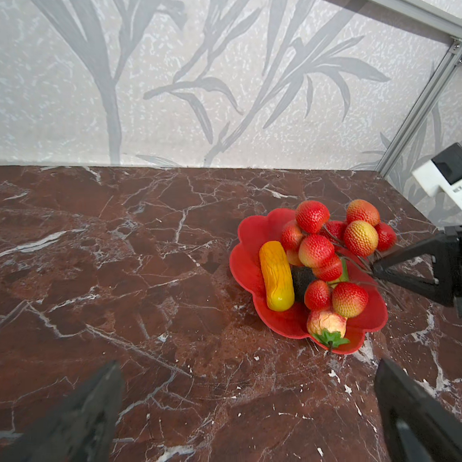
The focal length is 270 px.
[INFO] proximity winner the red strawberry at 312,213 vs the bowl: the red strawberry
[INFO] the red strawberry at 312,213 est. width: 41 millimetres
